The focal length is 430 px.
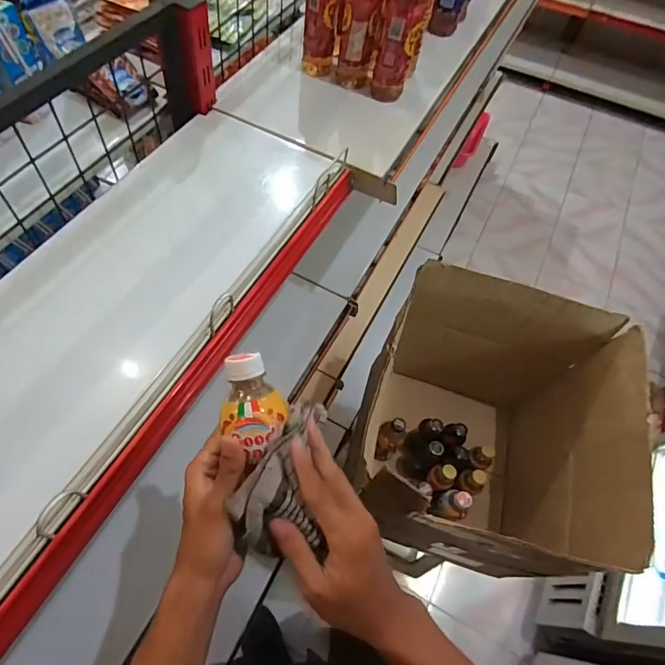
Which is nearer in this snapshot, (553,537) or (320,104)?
(320,104)

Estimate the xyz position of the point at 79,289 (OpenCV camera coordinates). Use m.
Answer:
(-0.286, -0.048, 0.460)

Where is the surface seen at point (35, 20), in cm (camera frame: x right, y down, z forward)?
(-42.6, -44.6, 58.5)

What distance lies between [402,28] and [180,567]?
71.6 cm

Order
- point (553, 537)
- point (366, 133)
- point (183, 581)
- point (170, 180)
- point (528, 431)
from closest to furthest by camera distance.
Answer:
point (183, 581) < point (170, 180) < point (366, 133) < point (553, 537) < point (528, 431)

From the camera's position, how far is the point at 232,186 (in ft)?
1.946

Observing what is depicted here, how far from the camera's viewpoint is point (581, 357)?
90.8 cm

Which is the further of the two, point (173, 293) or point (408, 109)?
point (408, 109)

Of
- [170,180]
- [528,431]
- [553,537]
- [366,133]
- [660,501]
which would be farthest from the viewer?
[660,501]

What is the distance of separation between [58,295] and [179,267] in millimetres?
136

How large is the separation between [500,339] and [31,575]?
2.923 ft

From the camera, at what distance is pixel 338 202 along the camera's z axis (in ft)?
2.099

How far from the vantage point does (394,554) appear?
1.284 m

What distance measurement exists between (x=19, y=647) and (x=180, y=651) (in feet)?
1.242

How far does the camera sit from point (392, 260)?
140.0cm

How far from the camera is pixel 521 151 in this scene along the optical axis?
2.345 meters

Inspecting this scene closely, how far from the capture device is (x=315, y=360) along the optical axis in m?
0.830

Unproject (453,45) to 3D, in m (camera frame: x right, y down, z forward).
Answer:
(0.216, -0.527, 0.840)

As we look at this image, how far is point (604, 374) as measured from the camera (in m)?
0.813

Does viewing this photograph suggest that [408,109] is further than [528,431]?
No

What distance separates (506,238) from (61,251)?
1.873m

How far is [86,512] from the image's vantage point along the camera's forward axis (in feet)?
1.189

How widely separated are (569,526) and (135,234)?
843mm
